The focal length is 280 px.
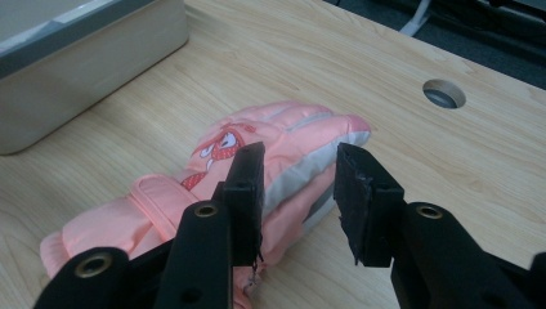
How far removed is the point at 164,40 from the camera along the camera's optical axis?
1.061 feet

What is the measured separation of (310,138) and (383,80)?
210 millimetres

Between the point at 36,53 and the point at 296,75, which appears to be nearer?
the point at 36,53

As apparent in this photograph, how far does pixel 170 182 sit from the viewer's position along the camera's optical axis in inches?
6.30

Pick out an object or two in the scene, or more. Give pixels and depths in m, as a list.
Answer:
- glove (283,129): 0.183 m

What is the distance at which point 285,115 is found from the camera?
19.4 cm

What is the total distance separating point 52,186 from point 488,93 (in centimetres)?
47.4

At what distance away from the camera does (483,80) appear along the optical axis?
0.345 meters

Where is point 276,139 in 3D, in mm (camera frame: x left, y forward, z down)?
(-2, 175, -9)

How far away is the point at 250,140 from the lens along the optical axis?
0.559 feet

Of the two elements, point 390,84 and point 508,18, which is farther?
point 508,18

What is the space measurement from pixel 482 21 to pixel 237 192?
191.5cm

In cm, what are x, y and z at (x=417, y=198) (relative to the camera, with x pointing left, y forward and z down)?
(-13.2, 25.3, 4.1)

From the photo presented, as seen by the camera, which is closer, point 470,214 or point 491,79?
point 470,214

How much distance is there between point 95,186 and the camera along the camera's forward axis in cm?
24.8

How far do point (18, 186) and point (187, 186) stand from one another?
0.197 meters

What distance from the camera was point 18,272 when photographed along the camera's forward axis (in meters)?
0.207

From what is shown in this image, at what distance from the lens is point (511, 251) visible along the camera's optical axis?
0.230 metres
